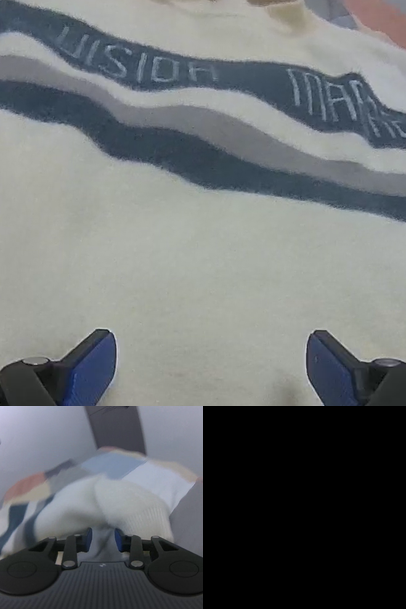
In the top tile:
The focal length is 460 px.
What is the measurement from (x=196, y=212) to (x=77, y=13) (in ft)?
0.856

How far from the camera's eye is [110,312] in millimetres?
191

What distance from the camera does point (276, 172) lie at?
0.300 meters

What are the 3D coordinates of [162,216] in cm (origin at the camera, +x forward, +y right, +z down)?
(23.8, -2.1, 0.7)

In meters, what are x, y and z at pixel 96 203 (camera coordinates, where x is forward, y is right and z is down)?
(0.227, -0.054, 0.000)

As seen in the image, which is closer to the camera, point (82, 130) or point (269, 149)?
point (82, 130)

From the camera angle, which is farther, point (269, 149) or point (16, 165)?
point (269, 149)

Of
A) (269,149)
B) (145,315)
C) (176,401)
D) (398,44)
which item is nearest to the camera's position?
(176,401)

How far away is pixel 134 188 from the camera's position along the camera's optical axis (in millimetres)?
242

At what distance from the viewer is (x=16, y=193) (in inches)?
7.97

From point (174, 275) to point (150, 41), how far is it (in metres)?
0.259

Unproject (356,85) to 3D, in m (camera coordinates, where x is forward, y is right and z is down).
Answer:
(0.407, 0.144, -0.113)

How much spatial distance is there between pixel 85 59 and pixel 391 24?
574 millimetres

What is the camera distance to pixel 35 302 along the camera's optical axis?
177mm

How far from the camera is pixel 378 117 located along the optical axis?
401 millimetres

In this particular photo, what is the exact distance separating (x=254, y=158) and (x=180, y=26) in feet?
0.702

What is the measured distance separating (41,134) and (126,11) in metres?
0.259

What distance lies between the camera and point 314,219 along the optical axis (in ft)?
0.899

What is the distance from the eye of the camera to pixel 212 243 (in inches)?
9.30

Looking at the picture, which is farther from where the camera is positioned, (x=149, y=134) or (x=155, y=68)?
(x=155, y=68)

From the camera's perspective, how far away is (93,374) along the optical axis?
0.116 metres

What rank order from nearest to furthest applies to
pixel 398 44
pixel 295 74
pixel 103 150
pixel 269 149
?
1. pixel 103 150
2. pixel 269 149
3. pixel 295 74
4. pixel 398 44

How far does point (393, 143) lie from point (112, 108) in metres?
0.242
